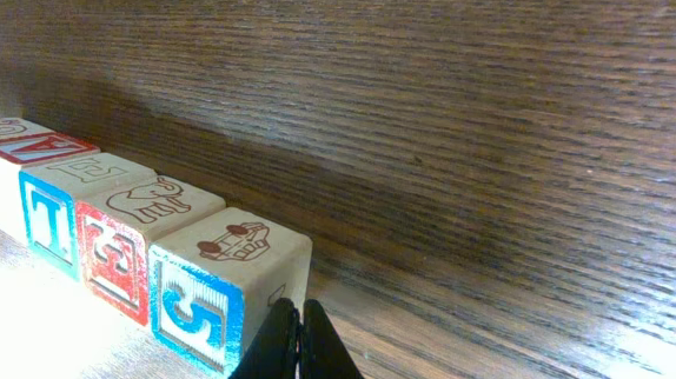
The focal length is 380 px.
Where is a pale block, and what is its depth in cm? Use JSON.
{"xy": [230, 265], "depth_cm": 8.8}
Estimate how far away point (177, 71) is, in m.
0.118
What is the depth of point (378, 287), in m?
0.099
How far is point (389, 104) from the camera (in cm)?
8.7
